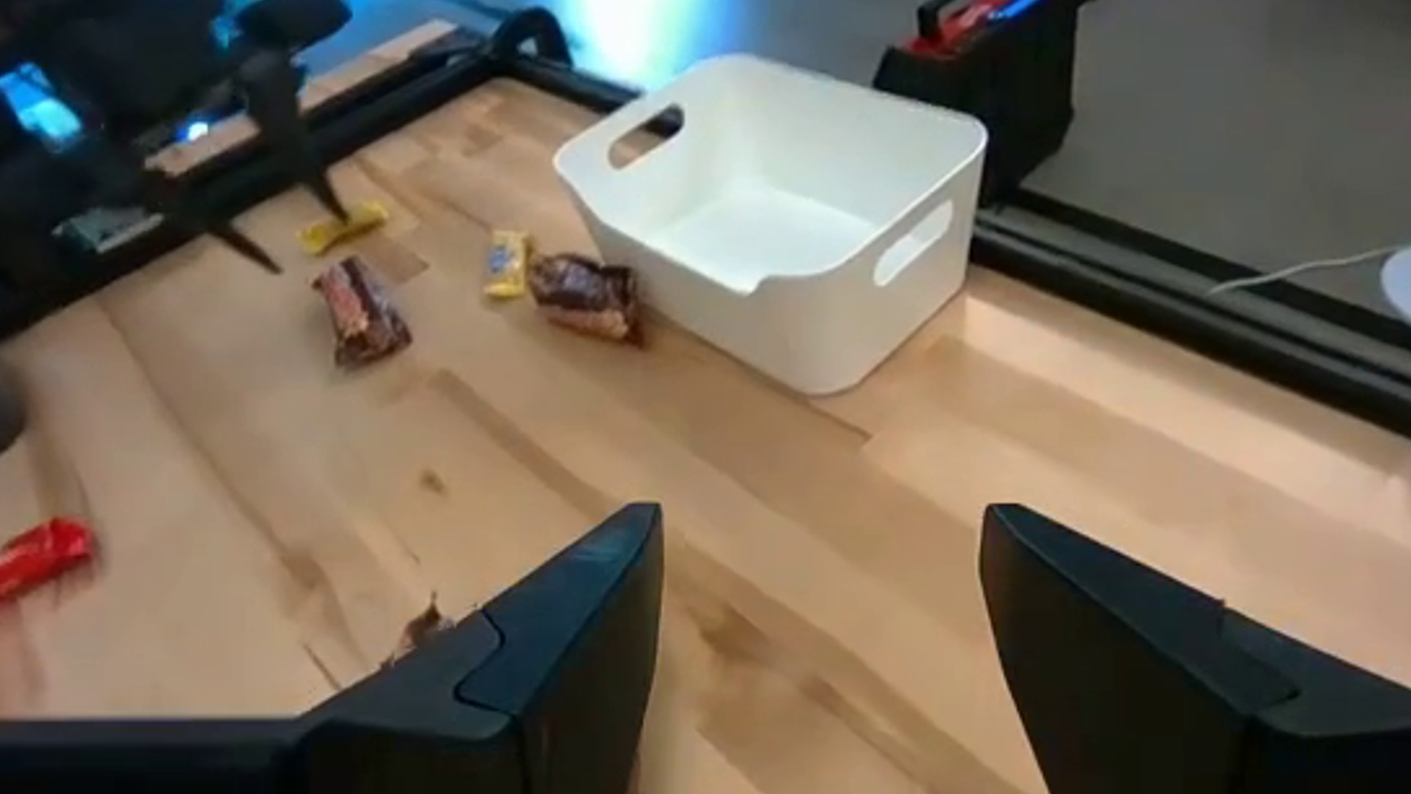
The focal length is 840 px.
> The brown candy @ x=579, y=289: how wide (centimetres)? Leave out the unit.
3.6
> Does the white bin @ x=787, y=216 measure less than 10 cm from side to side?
no
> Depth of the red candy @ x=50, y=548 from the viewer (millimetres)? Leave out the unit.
395
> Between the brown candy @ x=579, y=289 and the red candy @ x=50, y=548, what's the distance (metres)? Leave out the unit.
0.278
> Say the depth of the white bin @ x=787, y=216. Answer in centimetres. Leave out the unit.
49.9
